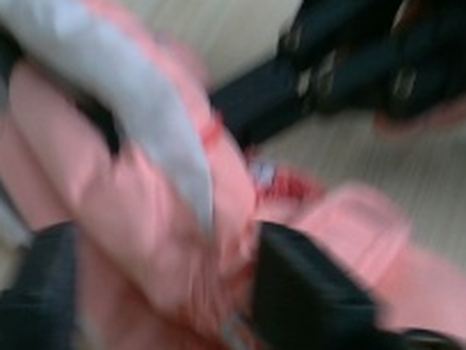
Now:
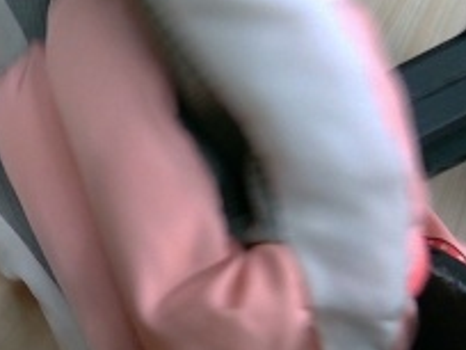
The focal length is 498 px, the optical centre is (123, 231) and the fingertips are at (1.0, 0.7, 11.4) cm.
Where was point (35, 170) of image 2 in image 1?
[24, 178]
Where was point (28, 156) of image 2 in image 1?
[20, 170]
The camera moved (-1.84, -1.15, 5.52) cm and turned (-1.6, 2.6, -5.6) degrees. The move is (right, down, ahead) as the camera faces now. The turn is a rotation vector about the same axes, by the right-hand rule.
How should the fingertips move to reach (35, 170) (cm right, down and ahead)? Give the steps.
Same point in image 1: (24, 178)
Lens distortion: small
Without the rotation = (24, 178) rotated by (1.6, -2.6, 5.6) degrees = (6, 153)
Shift in x = 6 - 35 = -29 px
Pixels from centre = 6 - 123 = -117 px
Depth = (focal length * move right - pixels from centre * move ahead) / shift = (498 * (-1.84) - (-117) * 5.52) / (-29) = (-916.32 - (-645.84)) / (-29) = -270.48 / (-29) = 9.3 cm
Right of the camera = (x - centre x) * depth / focal length = (35 - 123) * 9.3 / 498 = -1.6 cm
Down from the camera = (y - centre y) * depth / focal length = (170 - 231) * 9.3 / 498 = -1.1 cm
Offset = (right, down, depth) - fingertips = (-1.6, -1.1, 9.3) - (1.0, 0.7, 11.4) = (-2.6, -1.8, -2.1) cm
Between the fingers? no
